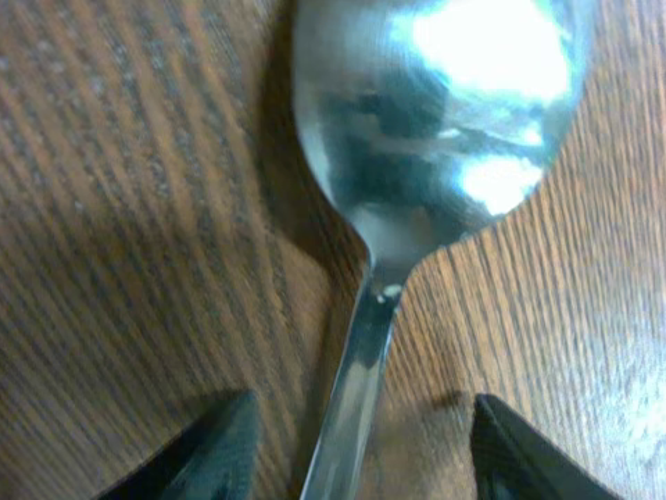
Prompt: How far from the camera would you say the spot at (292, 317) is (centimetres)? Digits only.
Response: 9.0

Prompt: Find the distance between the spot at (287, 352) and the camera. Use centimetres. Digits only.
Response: 9.3

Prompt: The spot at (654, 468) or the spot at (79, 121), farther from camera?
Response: spot at (654, 468)

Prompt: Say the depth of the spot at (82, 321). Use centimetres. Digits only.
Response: 9.0

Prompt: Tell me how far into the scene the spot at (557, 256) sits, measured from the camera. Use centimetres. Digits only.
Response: 8.7

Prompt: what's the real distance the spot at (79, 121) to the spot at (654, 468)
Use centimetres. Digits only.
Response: 14.9

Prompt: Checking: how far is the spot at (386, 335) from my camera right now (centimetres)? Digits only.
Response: 8.5

